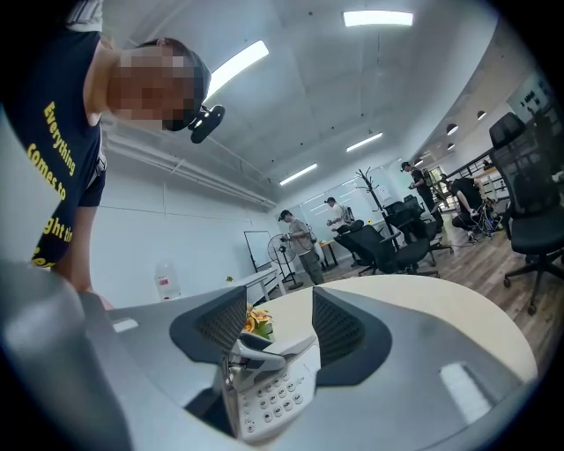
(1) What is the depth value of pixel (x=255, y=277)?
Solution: Somewhere near 1953 mm.
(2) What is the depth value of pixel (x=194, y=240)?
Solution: Somewhere near 2103 mm.
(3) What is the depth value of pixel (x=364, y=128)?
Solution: Somewhere near 3345 mm.
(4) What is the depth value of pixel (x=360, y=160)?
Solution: Somewhere near 4071 mm.
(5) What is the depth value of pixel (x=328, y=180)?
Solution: Somewhere near 4509 mm.
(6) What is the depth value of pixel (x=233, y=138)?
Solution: Somewhere near 2737 mm.
